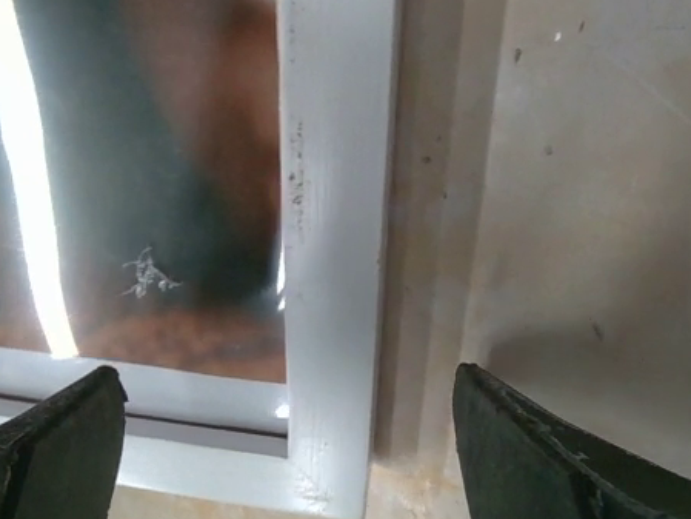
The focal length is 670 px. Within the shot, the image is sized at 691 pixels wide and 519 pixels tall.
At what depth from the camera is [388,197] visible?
150 millimetres

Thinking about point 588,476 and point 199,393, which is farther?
point 199,393

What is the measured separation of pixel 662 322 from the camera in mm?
122

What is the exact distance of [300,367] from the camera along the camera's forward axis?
7.00 inches

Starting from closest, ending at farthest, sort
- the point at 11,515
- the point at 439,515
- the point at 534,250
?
1. the point at 11,515
2. the point at 534,250
3. the point at 439,515

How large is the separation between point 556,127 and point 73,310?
0.14m

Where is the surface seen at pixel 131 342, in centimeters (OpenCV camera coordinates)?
(-6.4, 2.5, 19.4)

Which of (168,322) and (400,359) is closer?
(400,359)

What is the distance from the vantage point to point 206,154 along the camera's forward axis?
0.16 meters

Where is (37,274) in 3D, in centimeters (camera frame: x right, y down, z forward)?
(-9.1, 0.5, 19.1)

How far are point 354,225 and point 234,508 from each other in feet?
0.50

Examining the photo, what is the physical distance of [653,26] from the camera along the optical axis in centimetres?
10.6

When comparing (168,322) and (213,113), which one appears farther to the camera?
(168,322)

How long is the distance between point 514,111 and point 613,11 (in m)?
0.02

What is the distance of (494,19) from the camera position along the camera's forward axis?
12.2cm

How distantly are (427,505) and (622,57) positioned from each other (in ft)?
0.41

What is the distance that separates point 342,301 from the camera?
164mm

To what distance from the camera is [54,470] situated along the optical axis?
3.92 inches

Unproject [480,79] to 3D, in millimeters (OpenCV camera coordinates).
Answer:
(25, -33, 127)

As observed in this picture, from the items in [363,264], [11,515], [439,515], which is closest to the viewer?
[11,515]

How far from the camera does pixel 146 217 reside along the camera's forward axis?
17.6 centimetres

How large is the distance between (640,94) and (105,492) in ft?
0.40

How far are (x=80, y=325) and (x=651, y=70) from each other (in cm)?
16.2
